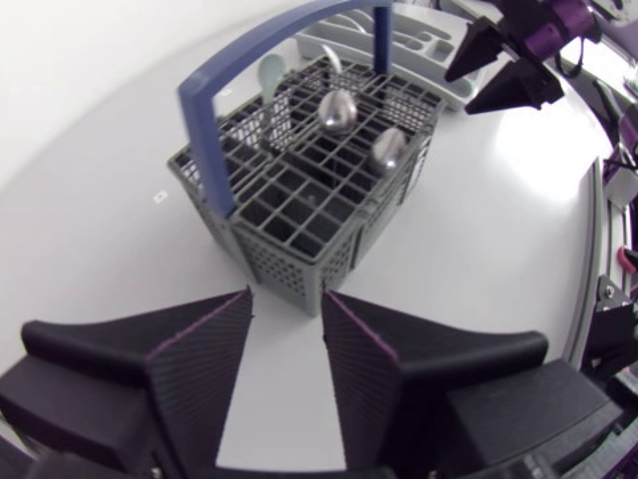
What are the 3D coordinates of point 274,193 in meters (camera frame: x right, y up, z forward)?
(-0.030, 0.031, 0.201)

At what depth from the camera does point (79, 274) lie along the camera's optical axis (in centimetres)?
28.4

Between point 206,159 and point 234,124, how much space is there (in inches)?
4.20

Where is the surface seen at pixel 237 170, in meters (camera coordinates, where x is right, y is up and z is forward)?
(-0.058, 0.049, 0.205)

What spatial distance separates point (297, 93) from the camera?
0.26 m

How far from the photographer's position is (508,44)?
0.22 meters

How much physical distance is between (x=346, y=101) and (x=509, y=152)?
0.32 m

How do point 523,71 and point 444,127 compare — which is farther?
point 444,127

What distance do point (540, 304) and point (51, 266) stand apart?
2.003 ft

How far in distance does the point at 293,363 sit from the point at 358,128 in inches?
8.12

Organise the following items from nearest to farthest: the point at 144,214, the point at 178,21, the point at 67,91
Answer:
1. the point at 144,214
2. the point at 67,91
3. the point at 178,21

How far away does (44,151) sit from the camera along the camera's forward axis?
412 millimetres

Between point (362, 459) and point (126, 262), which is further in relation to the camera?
point (126, 262)

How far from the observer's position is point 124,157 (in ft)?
1.25

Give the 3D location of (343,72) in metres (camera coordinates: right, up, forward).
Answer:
(0.028, 0.169, 0.274)

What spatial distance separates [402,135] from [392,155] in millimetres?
23

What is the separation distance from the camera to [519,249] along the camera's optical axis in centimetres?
30.4

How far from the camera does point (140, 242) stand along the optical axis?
0.31 meters

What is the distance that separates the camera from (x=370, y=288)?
11.27 inches

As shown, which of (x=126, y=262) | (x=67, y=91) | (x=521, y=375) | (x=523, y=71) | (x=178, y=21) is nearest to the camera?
(x=521, y=375)

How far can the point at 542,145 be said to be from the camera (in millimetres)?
399

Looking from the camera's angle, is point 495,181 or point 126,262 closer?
point 126,262

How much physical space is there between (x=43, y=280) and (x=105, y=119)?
340 mm
